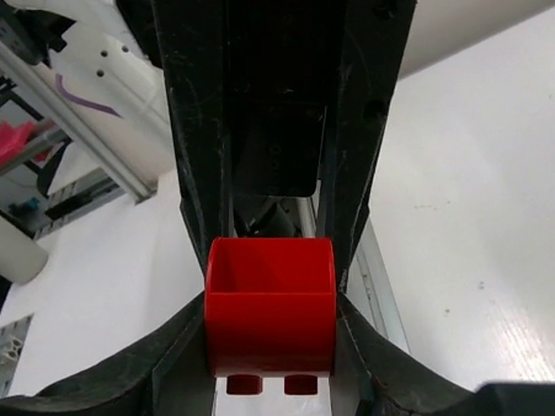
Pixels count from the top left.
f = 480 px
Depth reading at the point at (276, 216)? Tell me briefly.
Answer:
Depth: 22.0 inches.
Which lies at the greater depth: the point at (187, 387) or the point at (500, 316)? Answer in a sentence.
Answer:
The point at (500, 316) is the more distant one.
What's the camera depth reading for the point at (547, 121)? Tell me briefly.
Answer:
Close to 21.4 inches.
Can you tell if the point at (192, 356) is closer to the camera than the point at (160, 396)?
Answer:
No
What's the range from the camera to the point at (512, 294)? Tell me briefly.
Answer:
About 16.8 inches from the camera.
